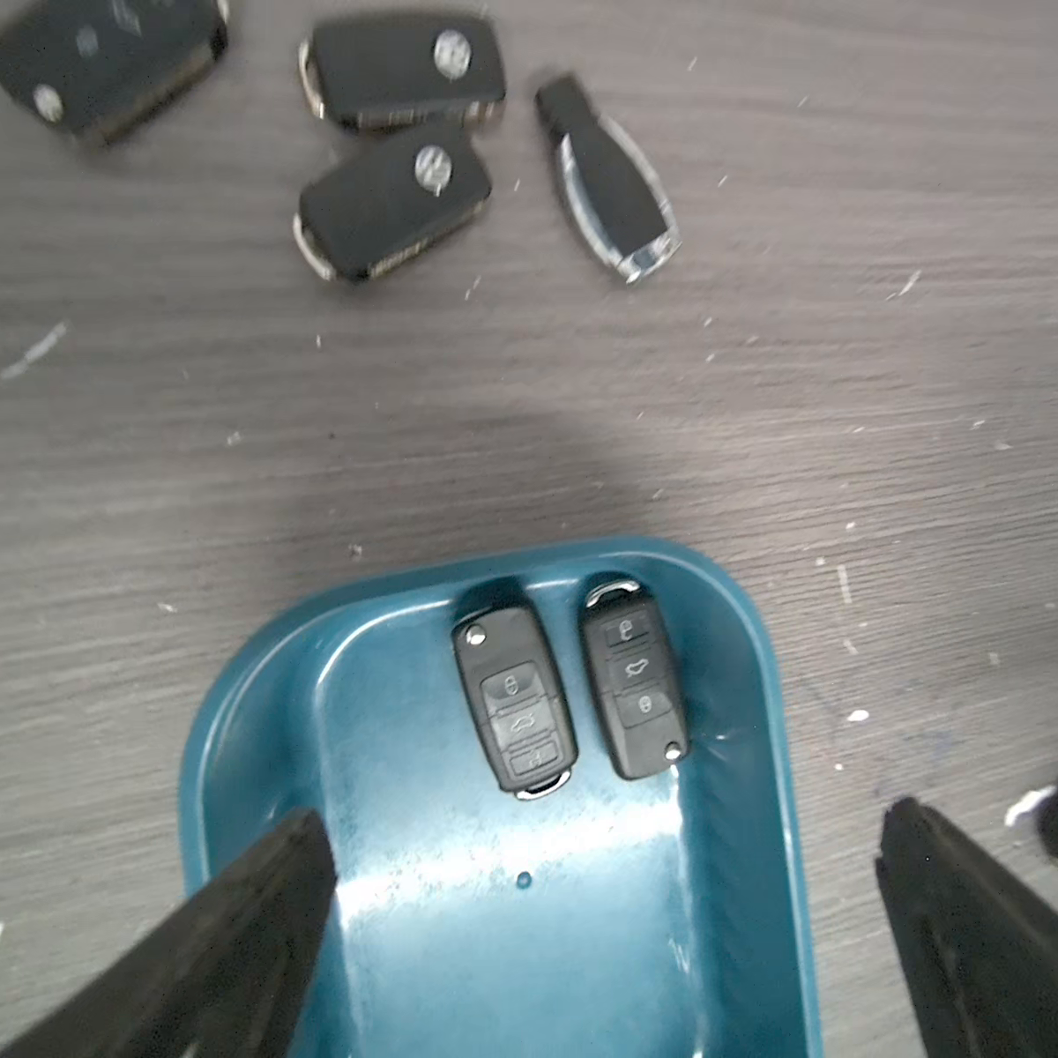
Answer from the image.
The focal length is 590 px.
the black plastic car key fob near (605, 174) width (real): 3.7 cm
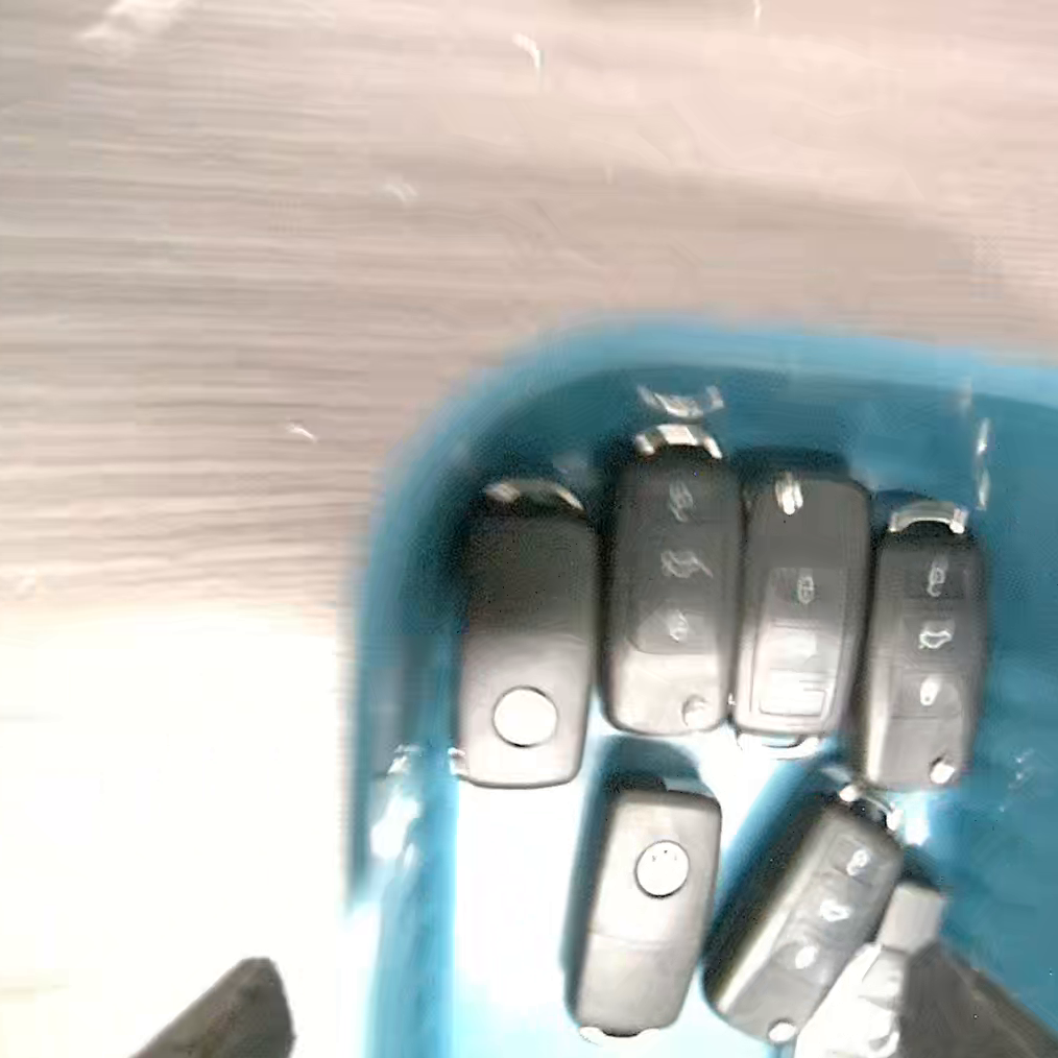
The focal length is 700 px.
the black car key near (643, 923) width (real): 3.0 cm
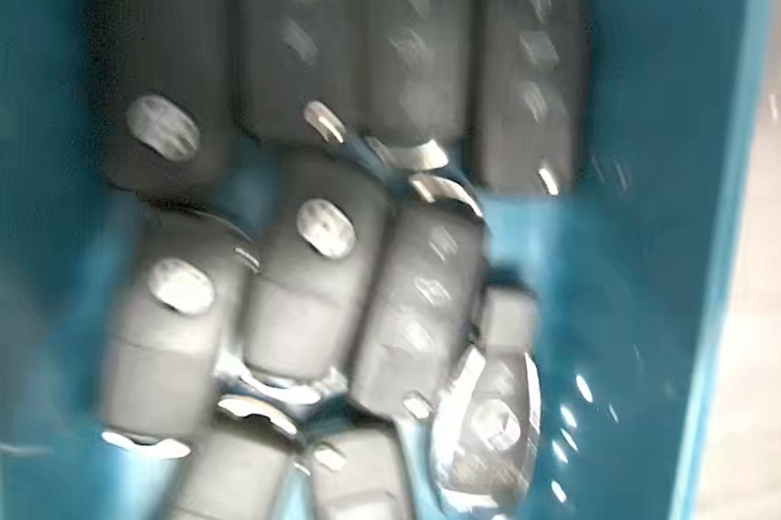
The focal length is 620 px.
the silver-edged car key near (324, 238) width (real): 3.1 cm
